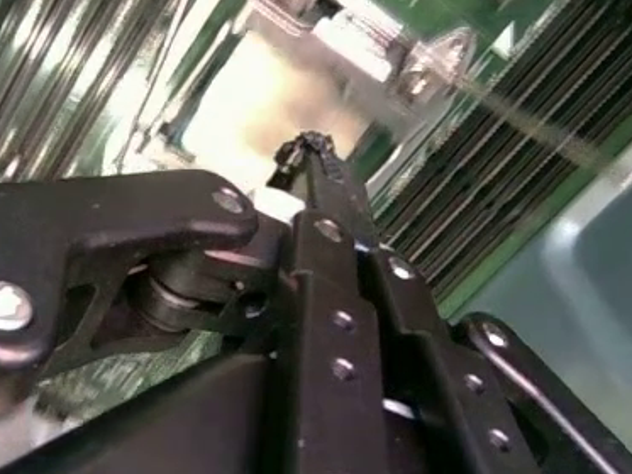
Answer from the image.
The straight-line distance between the cpu at column 268, row 110 and the surface at column 80, row 452 is 13.5 cm.
Of the surface at column 21, row 205 and the cpu at column 268, row 110, the one farther from the camera is the cpu at column 268, row 110.
By my estimate, the surface at column 590, row 444 is 10.9 cm from the camera.
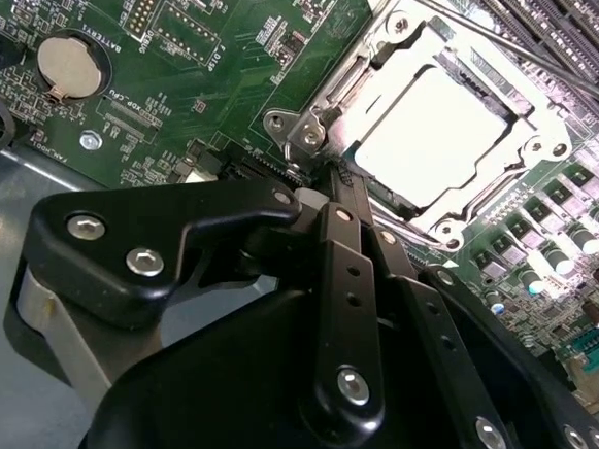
The straight-line distance between the surface at column 162, row 161 and the motherboard socket at column 434, row 139 is 10.4 cm.
Of the surface at column 11, row 255 and the motherboard socket at column 434, row 139, the one farther from the camera is the surface at column 11, row 255.
By my estimate, the surface at column 186, row 232 is 8.8 cm from the camera.
